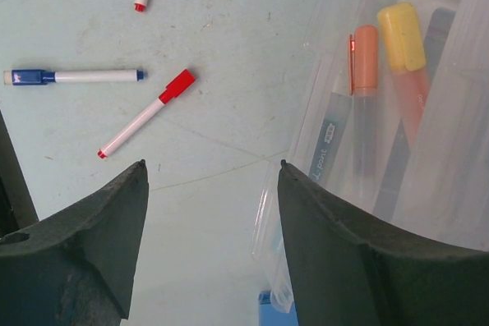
Looking down the gripper's axis, how far ahead of the tips is the orange highlighter @ (399, 21)?
A. 4.6 inches
B. 7.0 inches
C. 10.6 inches
D. 16.1 inches
A. 4.6 inches
For alignment with the orange highlighter @ (399, 21), what lateral step should the arm take?
A. right: 4.7 inches
B. left: 4.7 inches
A. right: 4.7 inches
What is the depth gap between the gripper fingertips and the blue-capped marker @ (23, 75), along the approach direction only?
A. 21.6 inches
B. 5.2 inches
C. 44.0 inches
D. 10.6 inches
B. 5.2 inches
What forward advance puts the fingertips level with the red-capped marker @ (186, 79)?
A. 9.8 inches
B. 3.1 inches
C. 5.5 inches
C. 5.5 inches
